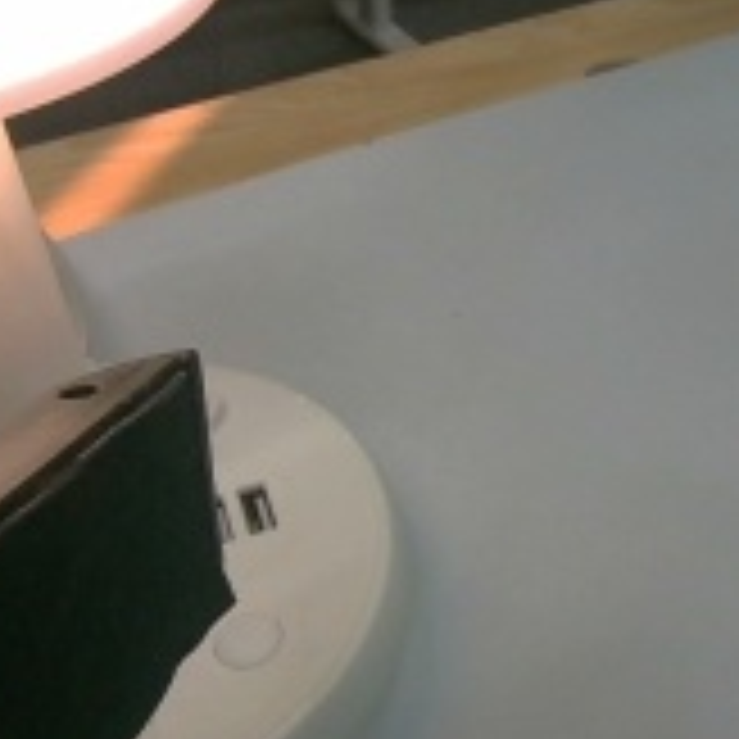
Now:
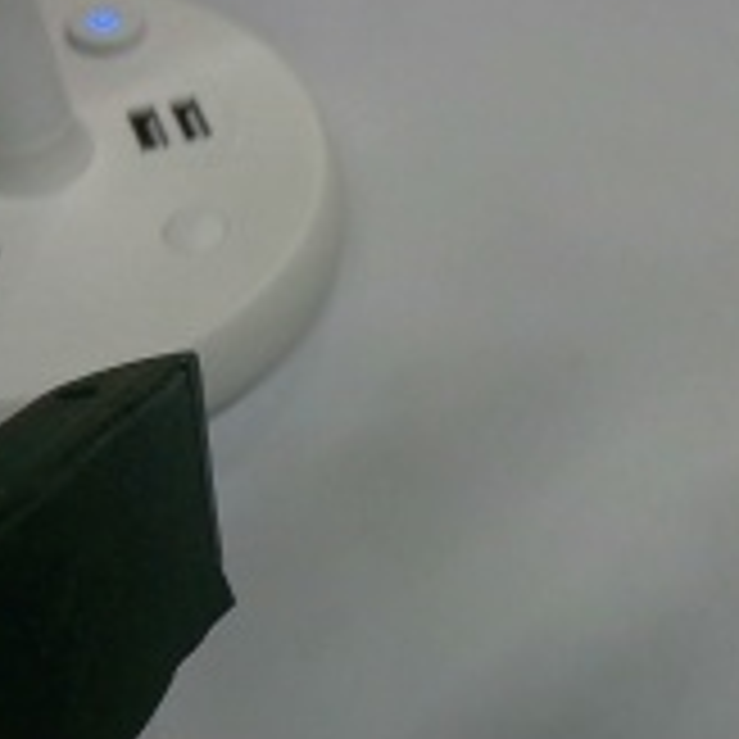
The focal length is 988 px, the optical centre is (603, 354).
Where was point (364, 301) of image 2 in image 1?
[429, 691]
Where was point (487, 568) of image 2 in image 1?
out of view
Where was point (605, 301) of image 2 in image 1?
[692, 681]
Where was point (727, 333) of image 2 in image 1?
out of view
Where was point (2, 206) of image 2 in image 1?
hidden
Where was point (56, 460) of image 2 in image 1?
on the gripper
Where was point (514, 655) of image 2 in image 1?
out of view
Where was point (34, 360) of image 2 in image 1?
out of view
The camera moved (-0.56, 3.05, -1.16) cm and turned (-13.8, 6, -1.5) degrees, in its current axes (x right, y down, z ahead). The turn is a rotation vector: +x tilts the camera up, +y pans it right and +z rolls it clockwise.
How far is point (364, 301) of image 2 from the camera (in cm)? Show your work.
Same point in image 1: (429, 691)
Lens distortion: small
Without the rotation = (429, 691) rotated by (13.8, -6, 1.5) degrees = (326, 440)
Disparity in y = 440 − 301 = 139 px
Pixels from centre = 440 − 354 = 86 px
Depth = (focal length × move down − pixels from centre × move ahead) ÷ disparity = (988 × 3.05 − 86 × (-1.16)) ÷ 139 = (3013.4 − (-99.76)) ÷ 139 = 3113.16 ÷ 139 = 22.4 cm
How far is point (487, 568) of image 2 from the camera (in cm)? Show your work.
Same point in image 1: out of view, so can't triangulate
Estimated depth ≈ 19.3 cm
